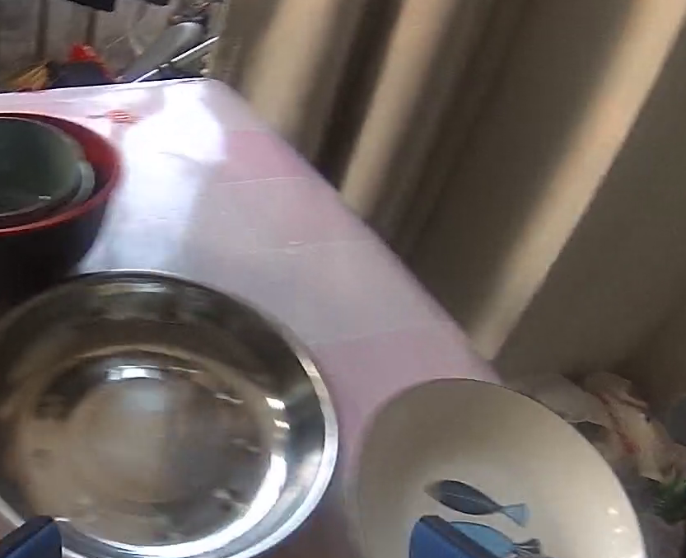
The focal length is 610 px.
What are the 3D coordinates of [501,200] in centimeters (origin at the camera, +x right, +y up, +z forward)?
(27.7, 14.0, 103.9)

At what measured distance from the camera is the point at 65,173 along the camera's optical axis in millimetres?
366

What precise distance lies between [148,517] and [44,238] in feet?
0.521

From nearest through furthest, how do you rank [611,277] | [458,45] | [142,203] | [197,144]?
[142,203] → [197,144] → [458,45] → [611,277]

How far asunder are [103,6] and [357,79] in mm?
752

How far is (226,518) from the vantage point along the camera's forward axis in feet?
0.939

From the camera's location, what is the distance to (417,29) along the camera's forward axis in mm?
805

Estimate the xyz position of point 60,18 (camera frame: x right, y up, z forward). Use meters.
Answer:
(-0.831, 0.850, 1.656)

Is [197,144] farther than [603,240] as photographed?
No

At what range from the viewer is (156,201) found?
490 mm

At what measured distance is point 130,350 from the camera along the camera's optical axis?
351 millimetres

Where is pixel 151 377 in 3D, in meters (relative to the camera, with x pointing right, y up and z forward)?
(-0.111, -0.056, 0.343)

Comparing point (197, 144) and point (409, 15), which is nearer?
point (197, 144)

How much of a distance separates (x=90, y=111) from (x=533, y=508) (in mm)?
547

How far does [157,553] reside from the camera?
25.1 cm

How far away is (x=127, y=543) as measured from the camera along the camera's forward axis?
0.256 meters

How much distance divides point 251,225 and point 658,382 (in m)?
1.240

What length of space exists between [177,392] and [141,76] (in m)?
0.930

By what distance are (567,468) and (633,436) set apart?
0.939 m

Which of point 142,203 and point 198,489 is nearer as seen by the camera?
point 198,489

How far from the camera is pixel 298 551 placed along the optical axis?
0.279m

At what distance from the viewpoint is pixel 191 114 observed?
642mm

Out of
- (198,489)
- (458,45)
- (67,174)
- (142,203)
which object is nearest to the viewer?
(198,489)
